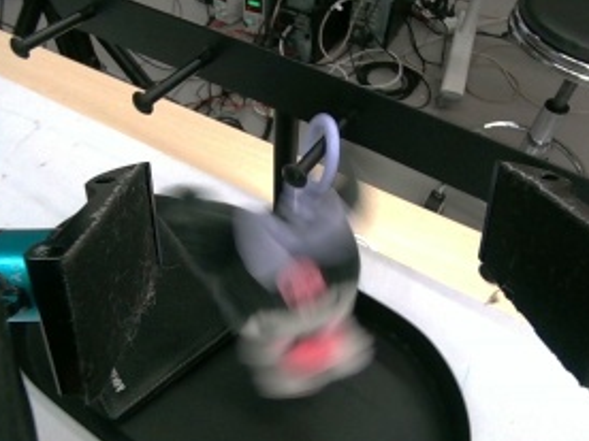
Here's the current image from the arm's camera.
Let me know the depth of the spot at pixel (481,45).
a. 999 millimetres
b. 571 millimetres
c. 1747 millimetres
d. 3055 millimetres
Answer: c
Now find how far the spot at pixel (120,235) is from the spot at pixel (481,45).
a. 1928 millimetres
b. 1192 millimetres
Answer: a
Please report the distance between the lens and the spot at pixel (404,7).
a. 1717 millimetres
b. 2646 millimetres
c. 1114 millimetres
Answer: a
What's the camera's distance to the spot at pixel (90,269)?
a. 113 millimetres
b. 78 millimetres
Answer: b
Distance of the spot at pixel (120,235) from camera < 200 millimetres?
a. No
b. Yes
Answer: b
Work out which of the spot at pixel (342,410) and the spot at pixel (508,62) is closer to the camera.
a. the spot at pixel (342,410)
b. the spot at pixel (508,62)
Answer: a
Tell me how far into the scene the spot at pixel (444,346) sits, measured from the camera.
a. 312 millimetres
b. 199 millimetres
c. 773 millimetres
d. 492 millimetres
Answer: a
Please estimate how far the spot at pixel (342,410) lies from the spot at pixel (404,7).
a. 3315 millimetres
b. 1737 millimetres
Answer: b
